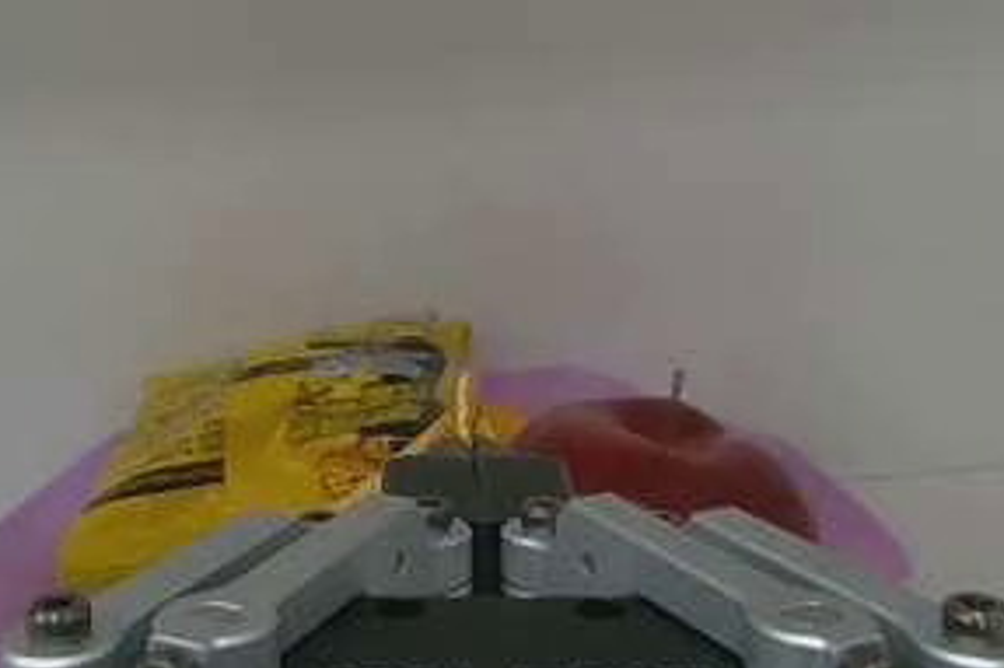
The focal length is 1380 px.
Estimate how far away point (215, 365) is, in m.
0.399
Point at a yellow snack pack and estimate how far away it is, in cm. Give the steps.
Location: (295, 424)
Edge pixels: (98, 491), (470, 367)
Size in pixels = sqrt((470 - 98)^2 + (491 - 367)^2) = 392 px
Physical size: about 9.8 cm
Distance from the camera = focal length * physical size / size in pixels = 1380 * 9.8 / 392 = 34.5 cm
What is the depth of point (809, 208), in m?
0.411
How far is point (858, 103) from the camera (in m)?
0.402
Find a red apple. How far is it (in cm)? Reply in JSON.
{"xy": [662, 452], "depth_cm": 29.8}
